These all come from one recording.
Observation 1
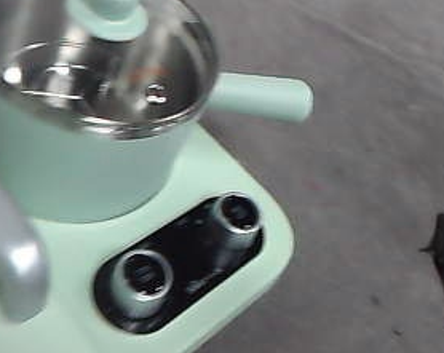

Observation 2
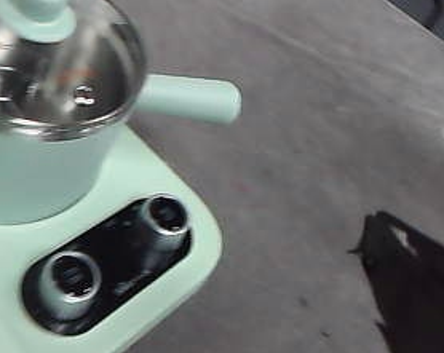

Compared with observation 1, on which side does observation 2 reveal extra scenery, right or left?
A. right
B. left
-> A. right
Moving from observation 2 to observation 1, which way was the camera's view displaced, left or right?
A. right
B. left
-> B. left
